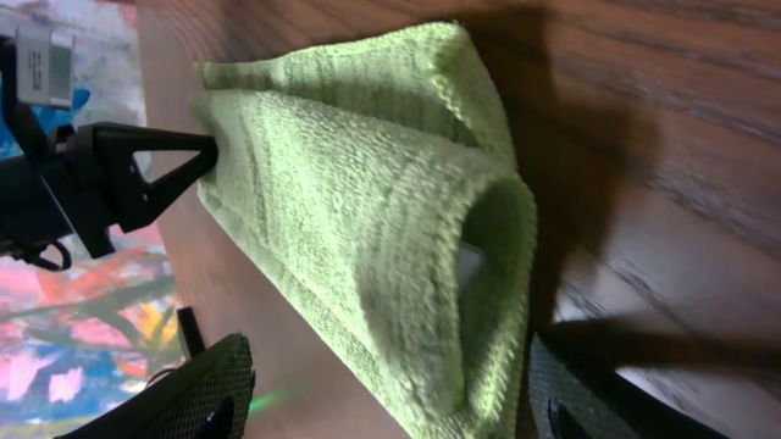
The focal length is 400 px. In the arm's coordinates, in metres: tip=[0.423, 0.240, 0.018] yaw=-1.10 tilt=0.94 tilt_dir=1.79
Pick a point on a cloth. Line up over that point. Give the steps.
Cloth: pixel (364, 178)
Where the gripper would land: (388, 362)
Error right in the image ≈ -0.015 m
Error up in the image ≈ 0.043 m
Image right, in the arm's axes = (cos(yaw), sin(yaw)) = (cos(-1.10), sin(-1.10)) = (0.454, -0.891)
Image up, in the arm's axes = (-sin(yaw), cos(yaw)) = (0.891, 0.454)
Move = error right × image right + error up × image up = -0.015 × (0.454, -0.891) + 0.043 × (0.891, 0.454) = (0.032, 0.033) m
Goal = tip + move = (0.423, 0.240) + (0.032, 0.033) = (0.455, 0.273) m
Length of the move = √(0.032² + 0.033²) = 0.046 m
Lined up before moving (within 0.02 m)? 0.046 ≥ 0.02, so no
